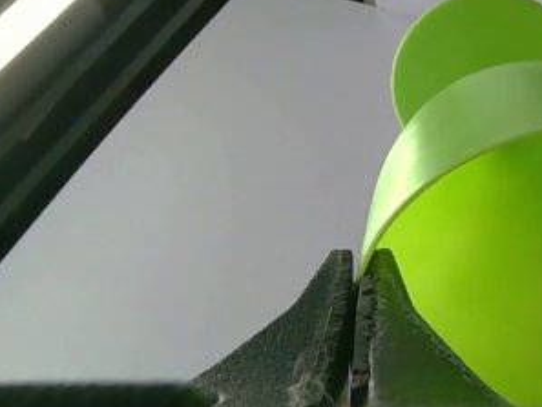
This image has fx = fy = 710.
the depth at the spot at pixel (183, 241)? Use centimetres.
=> 103.4
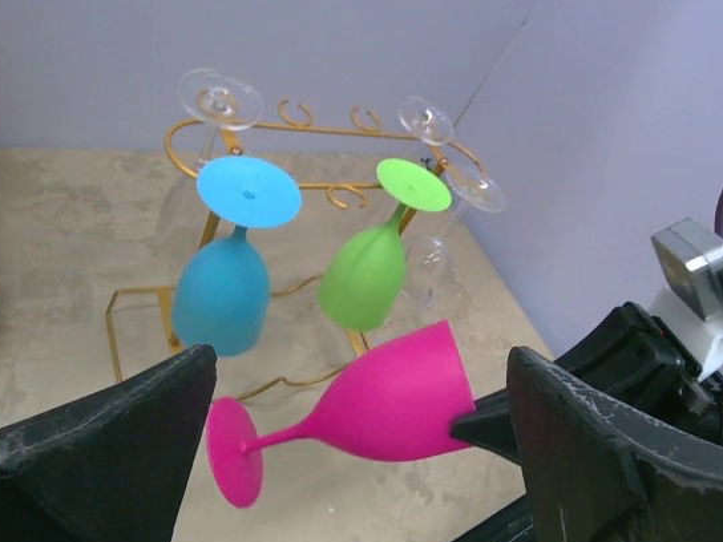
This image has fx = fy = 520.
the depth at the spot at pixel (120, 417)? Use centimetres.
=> 9.7
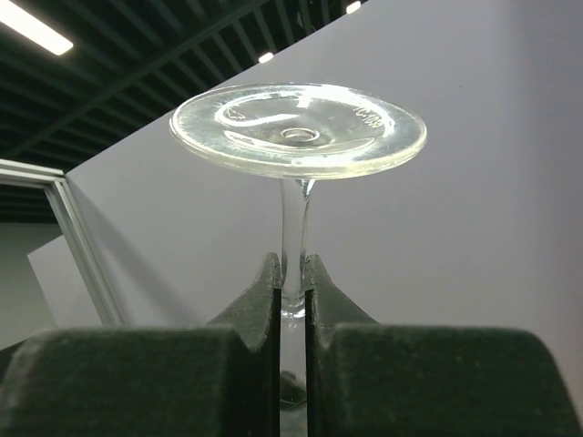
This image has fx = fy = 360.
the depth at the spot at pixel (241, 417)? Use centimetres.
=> 4.6
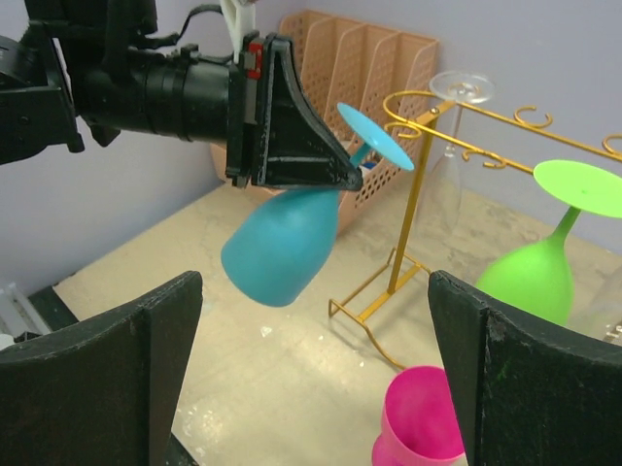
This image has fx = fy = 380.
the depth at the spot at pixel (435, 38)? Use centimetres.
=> 70.4
